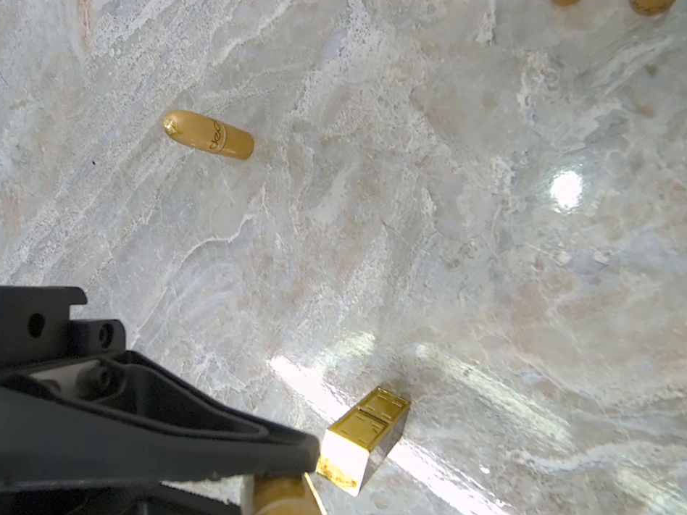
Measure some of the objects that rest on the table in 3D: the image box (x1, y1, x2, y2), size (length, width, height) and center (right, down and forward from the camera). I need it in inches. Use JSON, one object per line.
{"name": "gold lipstick cap", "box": [162, 110, 254, 160], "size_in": [0.7, 0.6, 2.7], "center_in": [-3.1, -2.7, 11.7]}

